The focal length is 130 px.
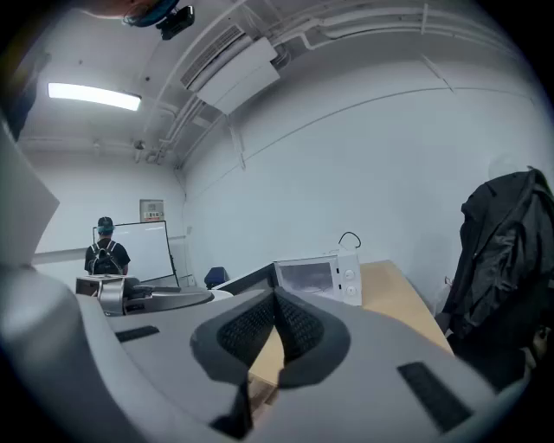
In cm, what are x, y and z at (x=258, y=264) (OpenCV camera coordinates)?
(-20.1, 47.3, 137.5)

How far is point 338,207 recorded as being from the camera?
3.206 ft

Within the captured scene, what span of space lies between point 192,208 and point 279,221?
5.705 ft

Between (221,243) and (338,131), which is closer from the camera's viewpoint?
(338,131)

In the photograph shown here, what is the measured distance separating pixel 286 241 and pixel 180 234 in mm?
2023

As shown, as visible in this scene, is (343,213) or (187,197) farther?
(187,197)

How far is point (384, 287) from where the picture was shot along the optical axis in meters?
0.489

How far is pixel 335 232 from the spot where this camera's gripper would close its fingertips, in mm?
1006

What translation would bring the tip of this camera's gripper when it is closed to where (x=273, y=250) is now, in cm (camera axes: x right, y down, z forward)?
(-3.1, 24.1, 117.1)

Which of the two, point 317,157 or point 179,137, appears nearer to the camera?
point 317,157

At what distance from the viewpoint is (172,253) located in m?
1.860

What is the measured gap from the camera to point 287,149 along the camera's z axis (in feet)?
3.862

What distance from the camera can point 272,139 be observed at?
4.145 ft

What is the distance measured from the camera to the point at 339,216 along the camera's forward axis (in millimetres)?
973

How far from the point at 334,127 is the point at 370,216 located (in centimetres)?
81.7

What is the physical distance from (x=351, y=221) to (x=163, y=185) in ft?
9.644

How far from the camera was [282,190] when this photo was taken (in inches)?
47.84

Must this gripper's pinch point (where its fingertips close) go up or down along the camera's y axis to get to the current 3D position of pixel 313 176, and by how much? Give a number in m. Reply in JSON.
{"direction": "up", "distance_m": 0.431}

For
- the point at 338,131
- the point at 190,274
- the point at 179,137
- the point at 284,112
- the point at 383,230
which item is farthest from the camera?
the point at 190,274

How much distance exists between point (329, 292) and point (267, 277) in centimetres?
31.0

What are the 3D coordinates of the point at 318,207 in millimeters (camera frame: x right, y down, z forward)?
(350, -114, 1054)

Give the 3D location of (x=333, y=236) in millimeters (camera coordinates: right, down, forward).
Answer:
(457, 126, 999)

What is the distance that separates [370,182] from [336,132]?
51.8 centimetres

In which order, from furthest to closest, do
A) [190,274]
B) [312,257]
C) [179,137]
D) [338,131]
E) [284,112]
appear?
[190,274]
[179,137]
[284,112]
[338,131]
[312,257]

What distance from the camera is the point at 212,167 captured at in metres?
1.774

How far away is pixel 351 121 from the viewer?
2.853ft

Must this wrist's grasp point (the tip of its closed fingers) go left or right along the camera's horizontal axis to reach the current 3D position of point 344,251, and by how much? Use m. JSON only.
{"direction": "right", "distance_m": 0.300}
